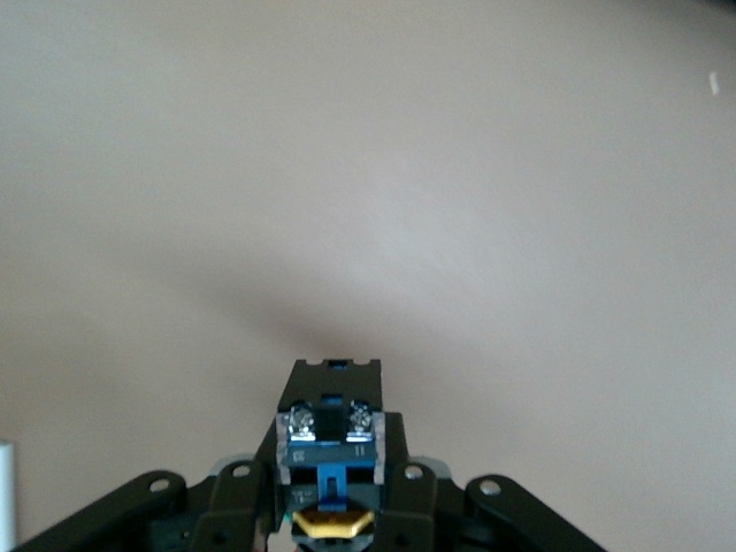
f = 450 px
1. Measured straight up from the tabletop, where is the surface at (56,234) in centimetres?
0 centimeters.
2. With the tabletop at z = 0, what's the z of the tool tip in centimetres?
21 centimeters.
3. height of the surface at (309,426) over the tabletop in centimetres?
24 centimeters.
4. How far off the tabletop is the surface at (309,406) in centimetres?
24 centimeters.
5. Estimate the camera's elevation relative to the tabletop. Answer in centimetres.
37 centimeters.
